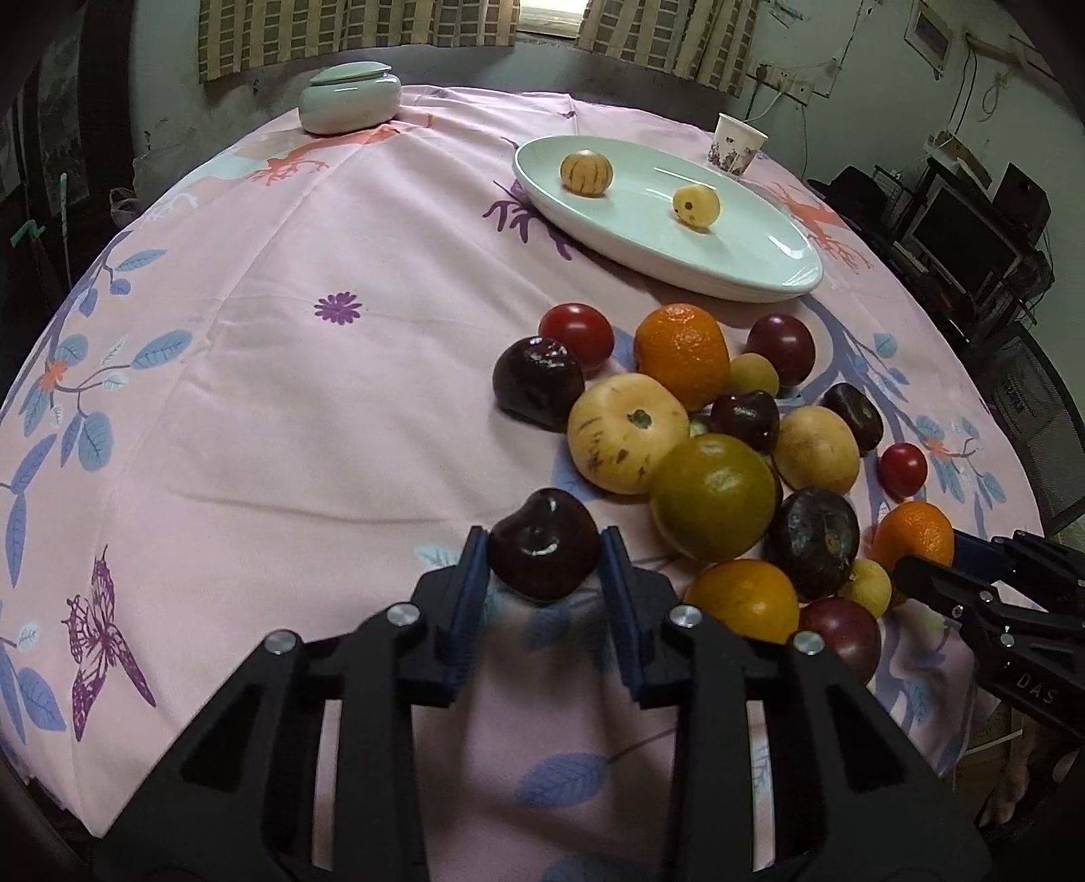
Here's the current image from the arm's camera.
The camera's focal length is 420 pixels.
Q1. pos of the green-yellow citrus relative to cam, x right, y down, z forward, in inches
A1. 1.8, 0.7, 4.2

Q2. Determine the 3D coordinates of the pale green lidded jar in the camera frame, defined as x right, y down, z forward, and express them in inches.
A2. -9.1, -15.6, 13.3

